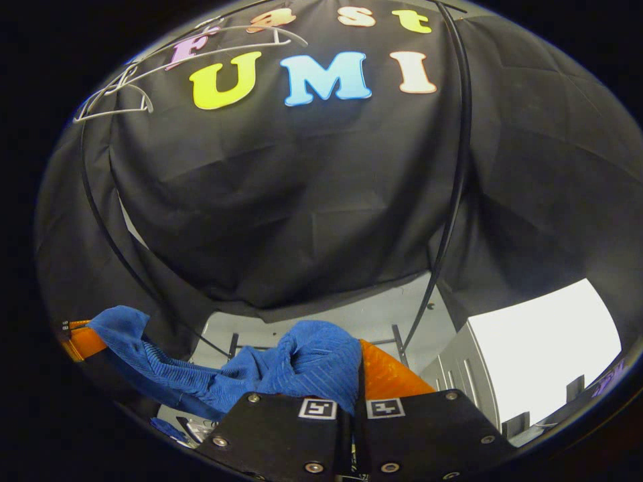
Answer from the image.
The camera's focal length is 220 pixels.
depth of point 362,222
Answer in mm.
916 mm.
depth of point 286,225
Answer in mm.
912 mm.
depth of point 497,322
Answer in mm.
306 mm.
